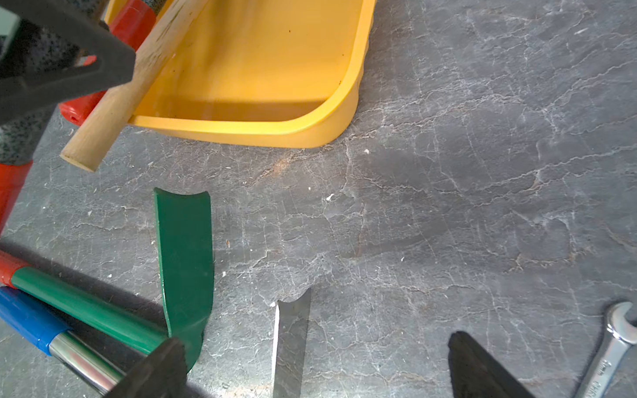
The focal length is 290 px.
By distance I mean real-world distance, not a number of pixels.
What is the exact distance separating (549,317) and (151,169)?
36.1 centimetres

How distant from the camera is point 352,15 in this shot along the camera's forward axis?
27.5cm

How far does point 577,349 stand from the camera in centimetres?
18.5

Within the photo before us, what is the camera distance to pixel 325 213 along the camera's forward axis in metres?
0.247

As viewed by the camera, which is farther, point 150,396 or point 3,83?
point 3,83

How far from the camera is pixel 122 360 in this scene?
271mm

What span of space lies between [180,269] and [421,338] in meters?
0.185

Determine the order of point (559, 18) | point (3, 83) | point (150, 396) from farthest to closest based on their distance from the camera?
1. point (559, 18)
2. point (3, 83)
3. point (150, 396)

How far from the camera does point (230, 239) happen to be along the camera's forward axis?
26.7 cm

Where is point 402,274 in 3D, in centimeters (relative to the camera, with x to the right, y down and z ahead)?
(6.2, 5.3, 22.1)

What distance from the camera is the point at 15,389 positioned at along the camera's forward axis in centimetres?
30.0

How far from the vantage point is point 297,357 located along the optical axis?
8.82 inches

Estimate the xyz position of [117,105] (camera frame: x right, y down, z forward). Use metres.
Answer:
(-0.151, -0.066, 0.218)

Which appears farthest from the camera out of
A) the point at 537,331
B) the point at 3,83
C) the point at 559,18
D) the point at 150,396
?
the point at 559,18

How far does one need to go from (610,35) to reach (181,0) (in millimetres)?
334

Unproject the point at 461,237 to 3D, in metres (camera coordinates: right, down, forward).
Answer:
(0.104, 0.026, 0.216)

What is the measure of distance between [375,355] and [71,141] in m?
0.262

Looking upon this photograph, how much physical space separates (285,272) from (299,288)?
1.7 cm

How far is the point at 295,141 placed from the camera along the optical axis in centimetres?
21.5

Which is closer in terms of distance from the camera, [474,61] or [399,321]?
[399,321]

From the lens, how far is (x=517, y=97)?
225mm

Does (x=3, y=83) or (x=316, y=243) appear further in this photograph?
(x=316, y=243)

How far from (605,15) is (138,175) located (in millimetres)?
430
